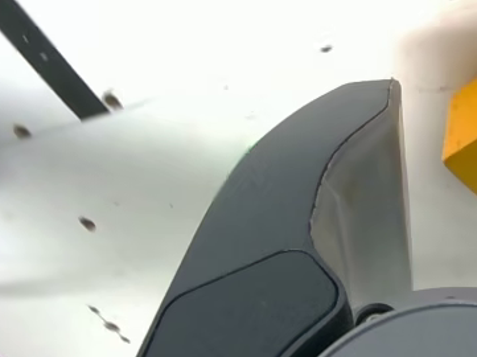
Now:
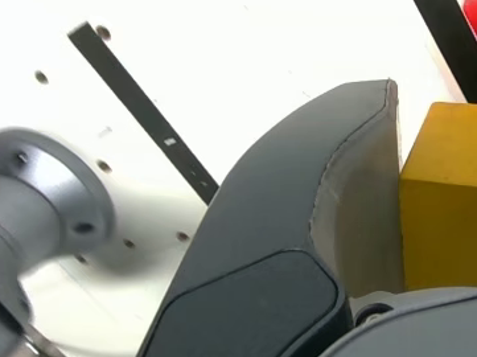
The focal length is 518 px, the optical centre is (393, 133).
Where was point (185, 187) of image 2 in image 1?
[19, 63]
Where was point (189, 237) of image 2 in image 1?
[32, 133]
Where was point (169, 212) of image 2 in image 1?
out of view
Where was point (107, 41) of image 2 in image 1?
out of view
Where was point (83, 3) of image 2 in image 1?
out of view
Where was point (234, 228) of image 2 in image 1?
on the gripper
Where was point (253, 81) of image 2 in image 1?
out of view
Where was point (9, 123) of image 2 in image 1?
out of view
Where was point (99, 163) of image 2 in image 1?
out of view
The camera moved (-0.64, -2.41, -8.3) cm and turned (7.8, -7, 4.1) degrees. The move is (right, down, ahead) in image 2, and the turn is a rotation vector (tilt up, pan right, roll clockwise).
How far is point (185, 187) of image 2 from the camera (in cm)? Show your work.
Match in image 1: (19, 63)
Lens distortion: too large to triangulate
Depth ≈ 33.5 cm
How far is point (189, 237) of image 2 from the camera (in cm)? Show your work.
Match in image 1: (32, 133)
Lens distortion: too large to triangulate
Depth ≈ 36.0 cm
